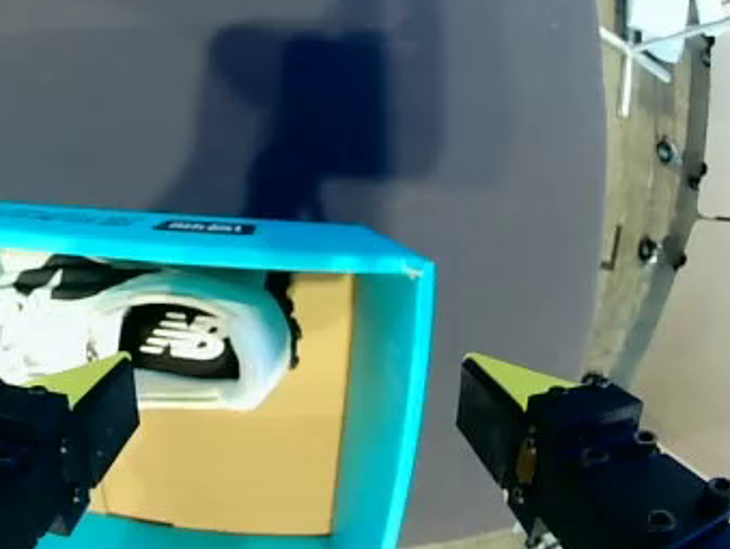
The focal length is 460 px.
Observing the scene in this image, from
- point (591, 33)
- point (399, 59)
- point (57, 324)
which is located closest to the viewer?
point (57, 324)

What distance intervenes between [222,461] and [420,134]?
31.3 centimetres

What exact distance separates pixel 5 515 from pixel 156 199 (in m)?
0.29

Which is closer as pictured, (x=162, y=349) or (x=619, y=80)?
(x=162, y=349)

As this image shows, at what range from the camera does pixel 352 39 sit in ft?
1.02

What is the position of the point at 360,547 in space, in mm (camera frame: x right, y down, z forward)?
(4, 198, 286)

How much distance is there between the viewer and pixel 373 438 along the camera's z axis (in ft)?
0.91

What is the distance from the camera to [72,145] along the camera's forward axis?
281 mm

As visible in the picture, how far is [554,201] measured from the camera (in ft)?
1.23

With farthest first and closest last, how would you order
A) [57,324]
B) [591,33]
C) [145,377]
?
[591,33] → [145,377] → [57,324]

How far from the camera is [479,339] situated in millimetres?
383

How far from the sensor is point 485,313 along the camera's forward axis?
0.38 m

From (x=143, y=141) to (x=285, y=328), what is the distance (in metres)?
0.17

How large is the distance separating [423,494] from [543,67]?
405mm

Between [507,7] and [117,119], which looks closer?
[117,119]

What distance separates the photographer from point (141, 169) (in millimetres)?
297

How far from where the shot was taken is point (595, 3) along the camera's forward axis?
1.151ft

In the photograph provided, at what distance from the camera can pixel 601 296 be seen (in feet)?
4.39

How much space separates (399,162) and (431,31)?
111mm

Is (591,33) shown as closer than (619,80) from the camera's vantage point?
Yes

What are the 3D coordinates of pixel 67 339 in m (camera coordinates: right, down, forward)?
(-0.162, 0.043, 0.215)

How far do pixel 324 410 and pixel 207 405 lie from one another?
13.9 centimetres

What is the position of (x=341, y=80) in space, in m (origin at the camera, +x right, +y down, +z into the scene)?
(-0.015, -0.143, 0.316)
